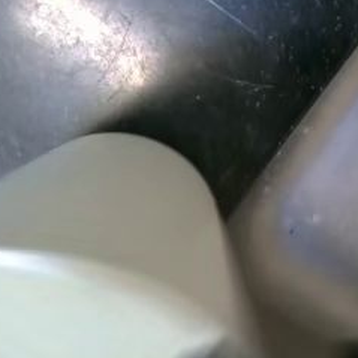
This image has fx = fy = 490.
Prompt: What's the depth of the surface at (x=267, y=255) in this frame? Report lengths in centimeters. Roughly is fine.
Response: ~17 cm

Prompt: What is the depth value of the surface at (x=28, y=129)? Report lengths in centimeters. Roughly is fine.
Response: ~16 cm

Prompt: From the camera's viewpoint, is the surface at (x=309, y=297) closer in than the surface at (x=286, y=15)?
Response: No

